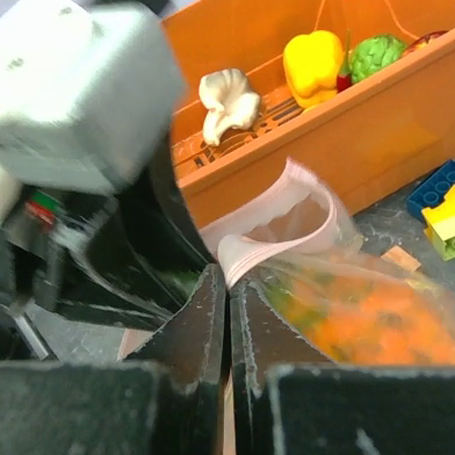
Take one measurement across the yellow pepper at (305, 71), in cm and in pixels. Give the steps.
Real size ≈ 6.5 cm
Opposite edges: (285, 76), (343, 62)
Size in the image = √((343 − 285)² + (76 − 62)²) = 60 px
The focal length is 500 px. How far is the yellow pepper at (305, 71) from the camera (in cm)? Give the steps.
Depth = focal length × real size / size in the image = 500 × 6.5 / 60 = 54.2 cm
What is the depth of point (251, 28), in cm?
58.6
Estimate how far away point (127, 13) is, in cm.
11.4
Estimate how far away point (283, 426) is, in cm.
3.1
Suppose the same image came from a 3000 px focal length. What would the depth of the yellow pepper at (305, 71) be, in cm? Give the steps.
Depth = focal length × real size / size in the image = 3000 × 6.5 / 60 = 325.0 cm
